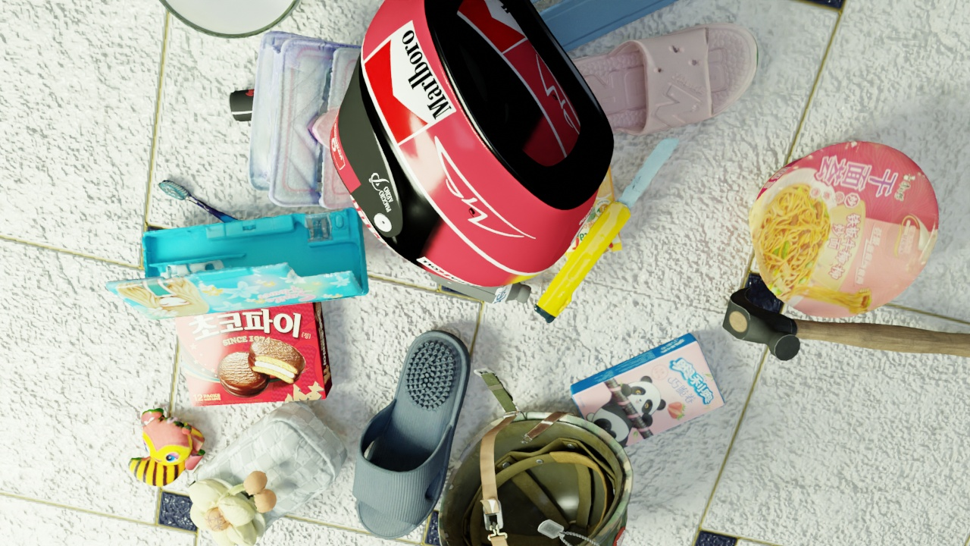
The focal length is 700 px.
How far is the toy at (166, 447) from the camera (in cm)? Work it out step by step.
Opposite edges: (160, 408), (160, 487)
True span ≈ 9.2 cm
Apparent span = 487 - 408 = 79 px
Distance from the camera = focal length * true span / apparent span = 700 * 9.2 / 79 = 81.5 cm
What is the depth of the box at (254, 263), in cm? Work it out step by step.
Opposite edges: (106, 285), (365, 256)
True span ≈ 25.6 cm
Apparent span = sqrt((365 - 106)^2 + (285 - 256)^2) = 261 px
Distance from the camera = focal length * true span / apparent span = 700 * 25.6 / 261 = 68.7 cm
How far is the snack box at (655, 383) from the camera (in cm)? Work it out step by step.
Opposite edges: (582, 417), (706, 362)
True span ≈ 15.5 cm
Apparent span = sqrt((706 - 582)^2 + (417 - 362)^2) = 136 px
Distance from the camera = focal length * true span / apparent span = 700 * 15.5 / 136 = 79.8 cm
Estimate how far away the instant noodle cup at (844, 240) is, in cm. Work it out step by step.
Opposite edges: (748, 222), (939, 222)
True span ≈ 19.6 cm
Apparent span = 939 - 748 = 191 px
Distance from the camera = focal length * true span / apparent span = 700 * 19.6 / 191 = 71.8 cm
